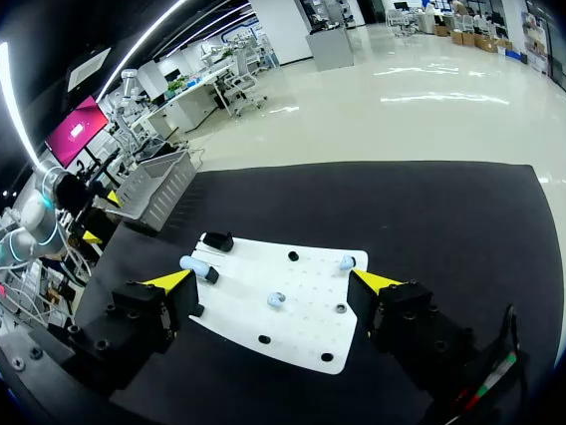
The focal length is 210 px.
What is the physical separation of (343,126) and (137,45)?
4.28 m

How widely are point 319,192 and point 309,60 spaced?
514.3 centimetres

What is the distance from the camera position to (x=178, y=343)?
0.26 metres

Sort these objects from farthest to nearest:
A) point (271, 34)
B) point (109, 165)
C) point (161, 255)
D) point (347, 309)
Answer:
point (271, 34) > point (109, 165) > point (161, 255) > point (347, 309)

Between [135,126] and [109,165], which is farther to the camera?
[135,126]

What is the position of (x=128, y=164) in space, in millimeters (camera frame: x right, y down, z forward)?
(-1869, -555, 1996)

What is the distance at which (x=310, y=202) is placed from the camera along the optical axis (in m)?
0.35

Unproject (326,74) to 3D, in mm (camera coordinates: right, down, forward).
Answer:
(750, -2322, 2964)

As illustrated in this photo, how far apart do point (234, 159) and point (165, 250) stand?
1872 millimetres

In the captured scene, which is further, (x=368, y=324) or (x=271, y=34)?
(x=271, y=34)

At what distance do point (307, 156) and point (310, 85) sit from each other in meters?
1.87

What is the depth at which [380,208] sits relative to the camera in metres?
0.29

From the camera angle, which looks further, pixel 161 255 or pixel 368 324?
pixel 161 255

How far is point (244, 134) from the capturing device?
246.9 centimetres

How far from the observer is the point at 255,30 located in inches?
163.33

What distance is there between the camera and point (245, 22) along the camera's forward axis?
401.4 cm

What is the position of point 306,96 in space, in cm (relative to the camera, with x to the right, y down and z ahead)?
(32.8, -158.4, 256.7)

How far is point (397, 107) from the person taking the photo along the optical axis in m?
1.68

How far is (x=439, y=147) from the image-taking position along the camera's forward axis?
3.869 feet

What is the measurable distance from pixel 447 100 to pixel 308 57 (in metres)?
3.71

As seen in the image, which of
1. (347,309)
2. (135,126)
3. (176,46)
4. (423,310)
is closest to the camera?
(423,310)

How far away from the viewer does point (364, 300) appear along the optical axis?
0.09m

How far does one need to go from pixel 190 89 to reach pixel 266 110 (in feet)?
4.93
